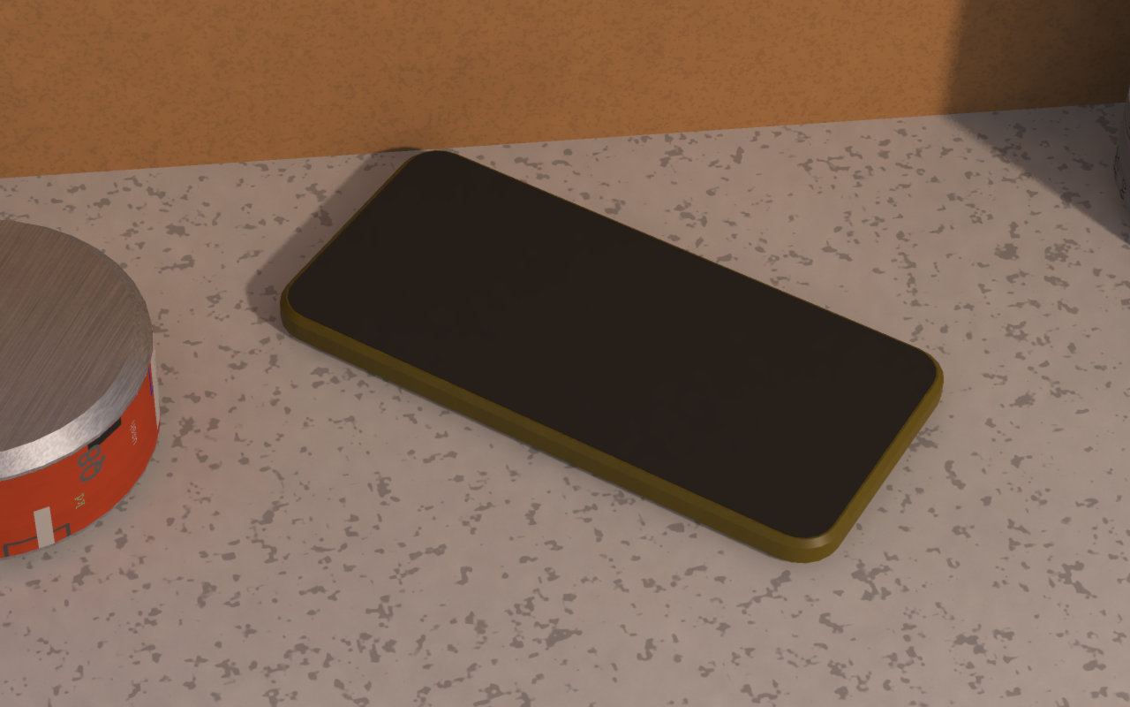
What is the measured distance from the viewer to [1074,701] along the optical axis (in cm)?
64.6

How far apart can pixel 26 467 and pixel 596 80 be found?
7.73 inches

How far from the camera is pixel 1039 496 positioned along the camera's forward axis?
27.11 inches

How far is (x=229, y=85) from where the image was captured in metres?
0.74

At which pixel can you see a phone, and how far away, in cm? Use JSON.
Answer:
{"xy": [617, 353], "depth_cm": 70.6}

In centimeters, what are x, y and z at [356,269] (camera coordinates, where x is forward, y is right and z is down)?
(72.3, -5.2, -2.1)

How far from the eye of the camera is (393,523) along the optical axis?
0.68m

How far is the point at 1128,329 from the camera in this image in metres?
0.73

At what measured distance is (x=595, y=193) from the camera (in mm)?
758

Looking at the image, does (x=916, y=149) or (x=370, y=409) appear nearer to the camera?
(x=370, y=409)

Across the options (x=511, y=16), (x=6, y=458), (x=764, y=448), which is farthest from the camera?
(x=511, y=16)

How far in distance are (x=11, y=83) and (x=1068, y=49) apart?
275 mm

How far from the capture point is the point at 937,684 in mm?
648

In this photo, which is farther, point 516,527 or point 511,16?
point 511,16

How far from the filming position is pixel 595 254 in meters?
0.73

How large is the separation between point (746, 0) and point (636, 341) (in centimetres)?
9.9

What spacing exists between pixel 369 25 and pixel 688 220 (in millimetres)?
96

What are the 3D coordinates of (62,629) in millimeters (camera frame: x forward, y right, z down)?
(652, -112, 61)
